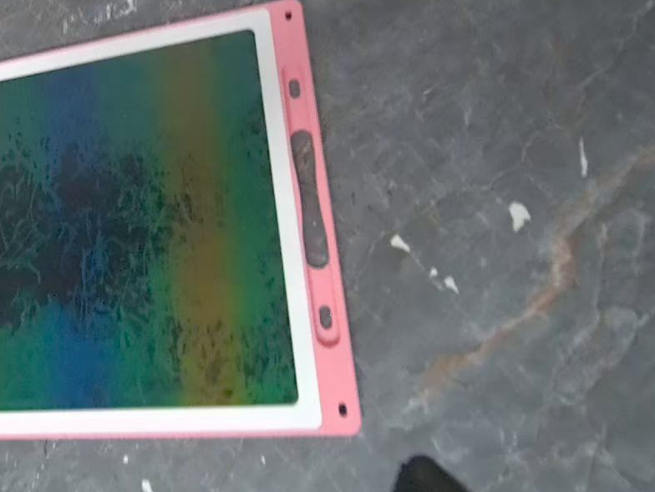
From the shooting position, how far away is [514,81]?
27.8 cm

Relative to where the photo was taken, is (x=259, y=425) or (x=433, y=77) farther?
(x=433, y=77)

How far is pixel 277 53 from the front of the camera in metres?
0.28

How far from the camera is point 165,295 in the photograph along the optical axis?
26.4 centimetres

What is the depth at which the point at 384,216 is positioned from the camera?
0.892 feet

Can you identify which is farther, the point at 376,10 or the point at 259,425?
the point at 376,10

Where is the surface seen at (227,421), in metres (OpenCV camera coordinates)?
(-0.045, 0.071, 0.259)

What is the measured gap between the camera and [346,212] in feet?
0.89

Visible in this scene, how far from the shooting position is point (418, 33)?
0.28 m

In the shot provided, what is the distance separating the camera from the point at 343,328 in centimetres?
26.2

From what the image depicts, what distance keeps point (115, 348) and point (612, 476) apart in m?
0.20

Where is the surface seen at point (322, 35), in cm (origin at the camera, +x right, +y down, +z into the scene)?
(-0.2, -9.7, 28.1)

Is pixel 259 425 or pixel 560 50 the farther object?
pixel 560 50

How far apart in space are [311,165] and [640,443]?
0.15 meters

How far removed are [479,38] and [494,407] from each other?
0.15m

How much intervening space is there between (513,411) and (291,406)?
3.35 inches

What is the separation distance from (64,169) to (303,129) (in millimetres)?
125

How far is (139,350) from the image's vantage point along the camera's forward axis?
0.856 ft

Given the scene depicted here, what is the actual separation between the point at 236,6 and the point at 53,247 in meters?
0.15

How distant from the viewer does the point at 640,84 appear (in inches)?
10.96

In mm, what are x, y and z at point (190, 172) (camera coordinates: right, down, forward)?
(-67, -33, 269)
